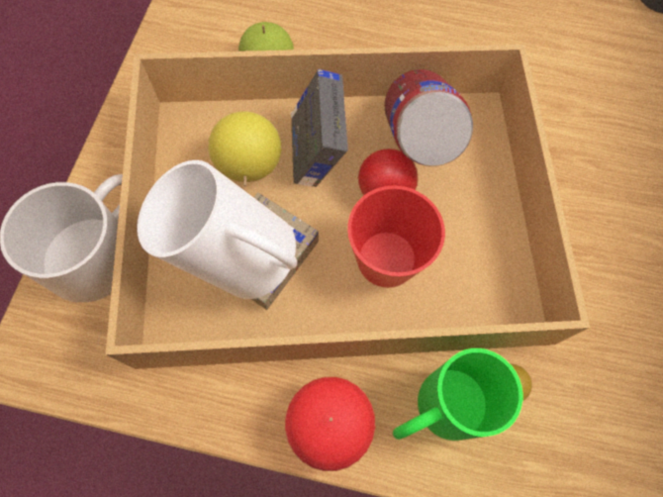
Input: Tell me: the box at pixel (x=319, y=129) or the mug at pixel (x=217, y=242), which is nearer the camera?
Output: mug
Input: Where along the depth axis is the spot at (x=188, y=249), counting from the camera, in metres? Leave out the unit.
Output: 0.402
Input: How far would I have to move to get from the jar at pixel (x=427, y=118) to the box at pixel (x=319, y=129) in a straight line, in metres? Leave out the unit.
Output: 0.103
Input: Tell me the distance from the viewpoint to the jar at pixel (x=427, y=118). I need it in metres. Leave out the unit.
Output: 0.486
Input: The spot at (x=72, y=273) is it farther from camera than the spot at (x=636, y=313)? Return a boolean.
Output: False
